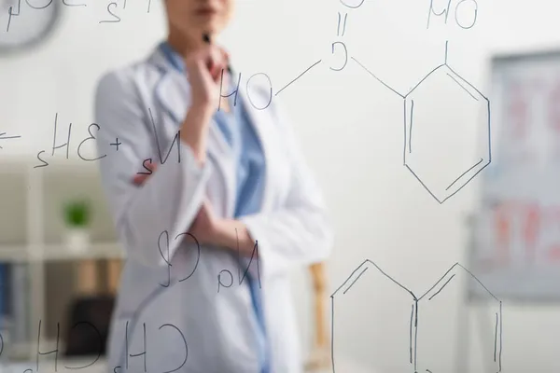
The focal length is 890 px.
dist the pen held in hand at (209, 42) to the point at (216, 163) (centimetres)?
about 26.6 cm

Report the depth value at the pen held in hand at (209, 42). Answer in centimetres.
about 194.5 cm

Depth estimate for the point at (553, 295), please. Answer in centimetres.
about 214.0 cm

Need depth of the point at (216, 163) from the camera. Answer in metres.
about 1.925 m

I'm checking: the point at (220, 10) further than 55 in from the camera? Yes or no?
yes

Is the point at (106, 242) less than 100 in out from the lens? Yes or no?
yes

